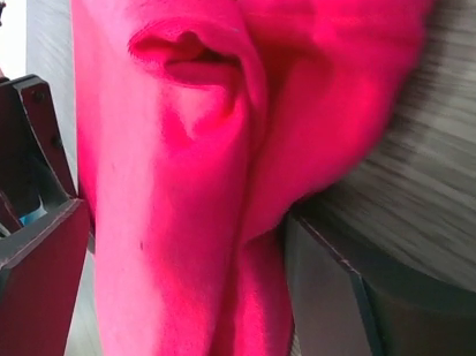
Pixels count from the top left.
Q1. Please say if the red cloth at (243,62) is on the left or right of the tool.
1) right
2) left
A1. 1

Q2. Tell me the distance from the viewpoint to the red cloth.
1) 11.1 cm
2) 16.2 cm
A2. 1

